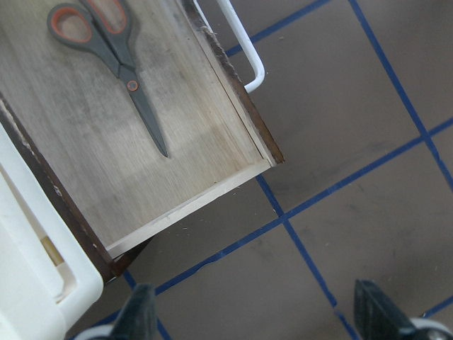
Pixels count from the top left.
Is the gap between the fingertips and the scissors smaller than 20 in? Format: JSON
Answer:
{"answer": true}
